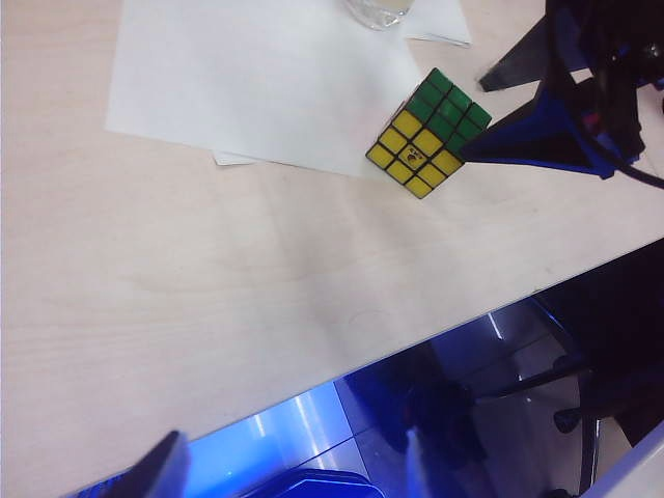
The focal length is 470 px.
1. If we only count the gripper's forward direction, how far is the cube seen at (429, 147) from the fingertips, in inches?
10.2 in.
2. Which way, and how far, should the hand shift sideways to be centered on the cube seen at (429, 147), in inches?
Right by 2.7 in.
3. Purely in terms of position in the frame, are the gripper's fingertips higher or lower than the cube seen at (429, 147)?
Lower.
